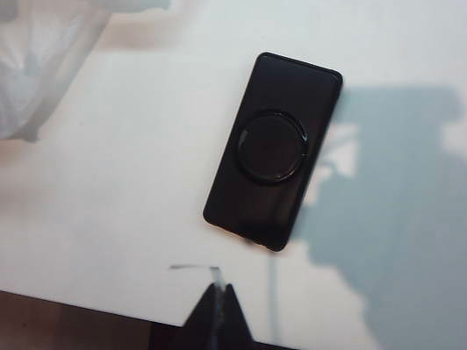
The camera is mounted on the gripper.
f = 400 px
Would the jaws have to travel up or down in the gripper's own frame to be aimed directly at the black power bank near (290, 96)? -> down
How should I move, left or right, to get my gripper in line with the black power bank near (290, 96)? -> right
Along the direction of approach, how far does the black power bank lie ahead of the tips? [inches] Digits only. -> 8.3
